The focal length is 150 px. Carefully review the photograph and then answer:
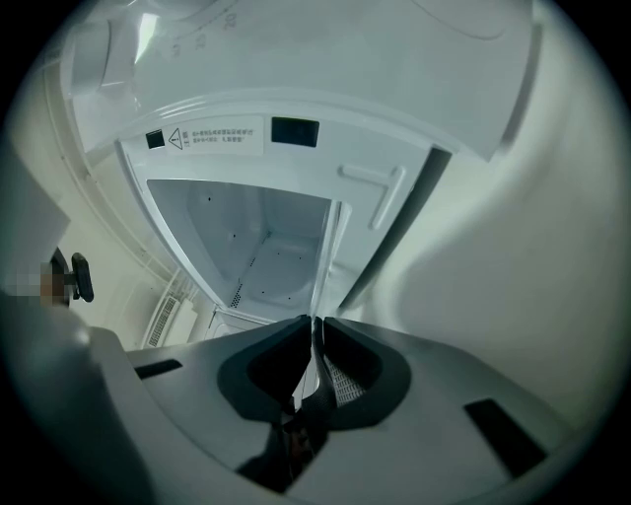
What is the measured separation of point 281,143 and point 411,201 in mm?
97

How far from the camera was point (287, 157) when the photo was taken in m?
0.07

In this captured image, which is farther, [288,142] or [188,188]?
[188,188]

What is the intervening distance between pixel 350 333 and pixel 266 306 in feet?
0.87

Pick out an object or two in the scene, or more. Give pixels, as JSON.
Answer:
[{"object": "plate", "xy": [324, 261]}]

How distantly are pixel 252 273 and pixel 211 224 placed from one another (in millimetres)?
174

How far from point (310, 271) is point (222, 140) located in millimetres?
355

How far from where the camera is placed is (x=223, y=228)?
251mm

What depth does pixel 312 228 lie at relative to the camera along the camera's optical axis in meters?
0.43

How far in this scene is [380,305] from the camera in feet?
0.42

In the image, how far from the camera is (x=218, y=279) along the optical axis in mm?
235

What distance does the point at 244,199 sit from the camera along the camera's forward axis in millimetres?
303

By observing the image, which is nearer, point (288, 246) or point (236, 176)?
point (236, 176)

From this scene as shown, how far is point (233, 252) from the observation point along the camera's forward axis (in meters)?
0.29

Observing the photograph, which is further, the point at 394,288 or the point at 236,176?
the point at 394,288

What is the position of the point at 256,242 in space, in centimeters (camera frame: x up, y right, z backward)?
(1.7, -16.4, -39.0)

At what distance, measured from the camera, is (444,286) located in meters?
0.07

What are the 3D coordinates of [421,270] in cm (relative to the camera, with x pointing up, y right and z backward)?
(-1.5, 6.8, -8.5)
